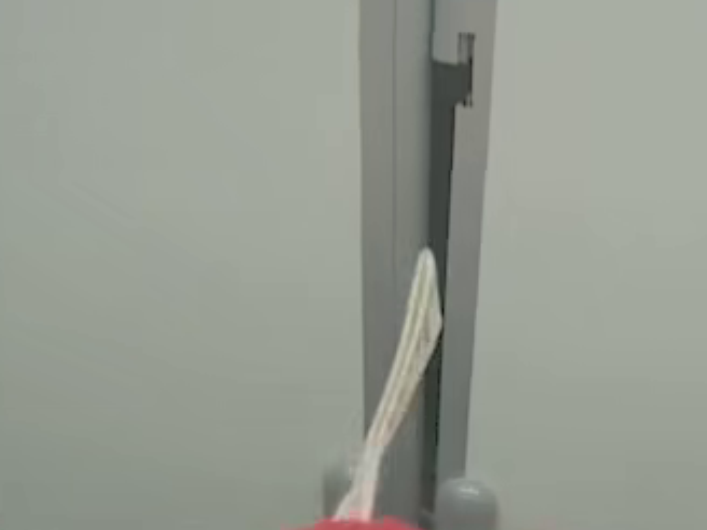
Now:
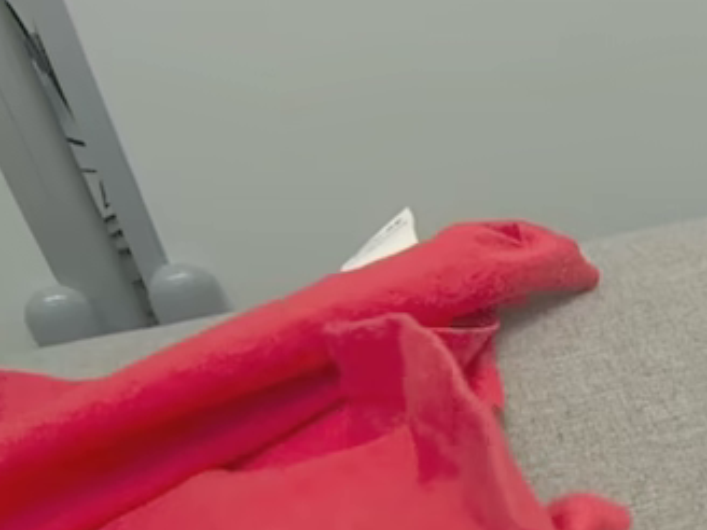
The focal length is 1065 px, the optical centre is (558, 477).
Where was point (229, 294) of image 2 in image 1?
[502, 519]
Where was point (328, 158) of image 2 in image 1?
[640, 443]
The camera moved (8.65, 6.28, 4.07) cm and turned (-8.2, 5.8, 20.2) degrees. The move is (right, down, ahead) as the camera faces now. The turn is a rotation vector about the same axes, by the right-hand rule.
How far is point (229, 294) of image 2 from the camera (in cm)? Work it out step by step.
In image 1: (502, 519)
Lens distortion: small
Without the rotation = (502, 519) rotated by (8.2, -5.8, -20.2) degrees = (386, 405)
Disparity in x = 386 - 229 = 157 px
Pixels from centre = 386 - 558 = -172 px
Depth = (focal length · move right - pixels from centre · move ahead) / disparity = (1065 · 8.65 - (-172) · 4.07) / 157 = (9212.25 - (-700.04)) / 157 = 9912.29 / 157 = 63.1 cm
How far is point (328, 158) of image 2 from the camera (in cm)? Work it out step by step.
In image 1: (640, 443)
Lens distortion: small
Without the rotation = (640, 443) rotated by (8.2, -5.8, -20.2) degrees = (491, 284)
Disparity in x = 491 - 328 = 163 px
Pixels from centre = 491 - 558 = -67 px
Depth = (focal length · move right - pixels from centre · move ahead) / disparity = (1065 · 8.65 - (-67) · 4.07) / 163 = (9212.25 - (-272.69)) / 163 = 9484.94 / 163 = 58.2 cm
